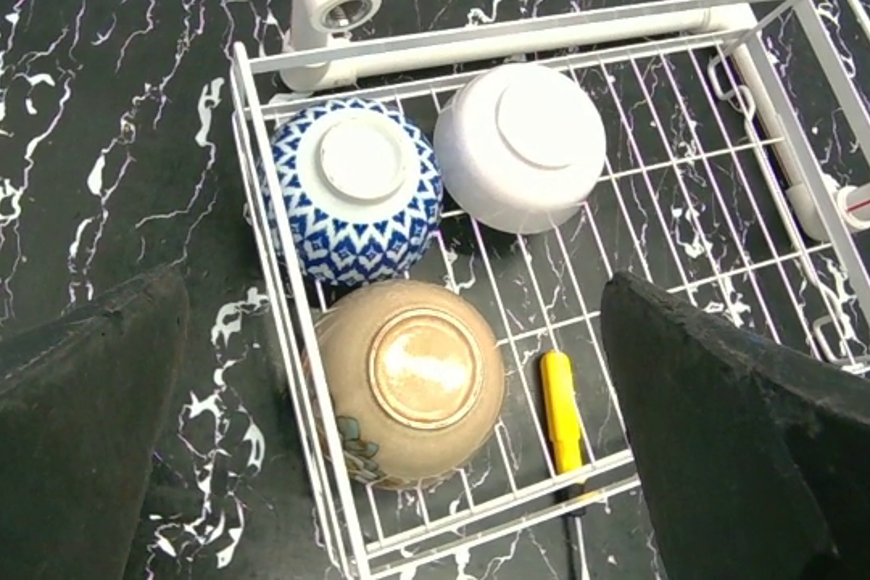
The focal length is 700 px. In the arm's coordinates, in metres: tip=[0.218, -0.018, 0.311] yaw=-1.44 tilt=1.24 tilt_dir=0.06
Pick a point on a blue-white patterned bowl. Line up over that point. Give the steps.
Blue-white patterned bowl: pixel (356, 165)
Spot straight below the gripper: (310, 369)
Error right in the image ≈ 0.024 m
Error up in the image ≈ 0.111 m
Image right, in the arm's axes = (cos(yaw), sin(yaw)) = (cos(-1.44), sin(-1.44)) = (0.130, -0.991)
Image up, in the arm's axes = (-sin(yaw), cos(yaw)) = (0.991, 0.130)
Move = error right × image right + error up × image up = 0.024 × (0.130, -0.991) + 0.111 × (0.991, 0.130) = (0.113, -0.009) m
Goal = tip + move = (0.218, -0.018) + (0.113, -0.009) = (0.331, -0.027) m
Length of the move = √(0.113² + (-0.009)²) = 0.113 m
Lined up to begin with (within 0.02 m)? 0.113 ≥ 0.02, so no
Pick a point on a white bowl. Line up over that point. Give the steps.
White bowl: pixel (517, 129)
Spot straight below the gripper: (310, 369)
Error right in the image ≈ 0.117 m
Error up in the image ≈ 0.144 m
Image right, in the arm's axes = (cos(yaw), sin(yaw)) = (cos(-1.44), sin(-1.44)) = (0.130, -0.991)
Image up, in the arm's axes = (-sin(yaw), cos(yaw)) = (0.991, 0.130)
Move = error right × image right + error up × image up = 0.117 × (0.130, -0.991) + 0.144 × (0.991, 0.130) = (0.158, -0.097) m
Goal = tip + move = (0.218, -0.018) + (0.158, -0.097) = (0.376, -0.115) m
Length of the move = √(0.158² + (-0.097)²) = 0.185 m
Lined up to begin with (within 0.02 m)? 0.185 ≥ 0.02, so no
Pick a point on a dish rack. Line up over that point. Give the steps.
Dish rack: pixel (716, 242)
Spot straight below the gripper: (310, 369)
Error right in the image ≈ 0.316 m
Error up in the image ≈ 0.120 m
Image right, in the arm's axes = (cos(yaw), sin(yaw)) = (cos(-1.44), sin(-1.44)) = (0.130, -0.991)
Image up, in the arm's axes = (-sin(yaw), cos(yaw)) = (0.991, 0.130)
Move = error right × image right + error up × image up = 0.316 × (0.130, -0.991) + 0.120 × (0.991, 0.130) = (0.160, -0.298) m
Goal = tip + move = (0.218, -0.018) + (0.160, -0.298) = (0.378, -0.316) m
Length of the move = √(0.160² + (-0.298)²) = 0.338 m
Lined up to begin with (within 0.02 m)? 0.338 ≥ 0.02, so no
